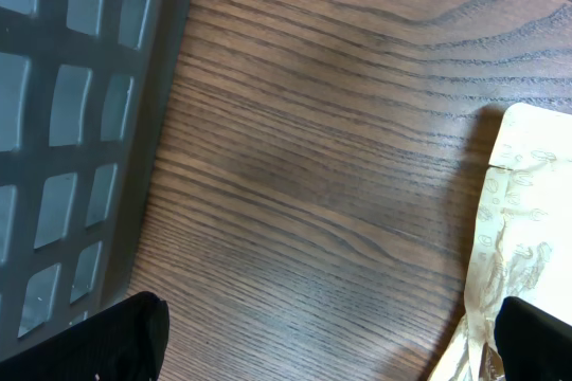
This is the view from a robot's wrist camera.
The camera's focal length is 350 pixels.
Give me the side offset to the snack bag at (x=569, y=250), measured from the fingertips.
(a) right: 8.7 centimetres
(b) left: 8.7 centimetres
(a)

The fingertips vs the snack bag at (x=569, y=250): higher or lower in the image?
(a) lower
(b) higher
(a)

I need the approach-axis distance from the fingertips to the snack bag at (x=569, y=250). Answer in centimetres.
2.9 centimetres

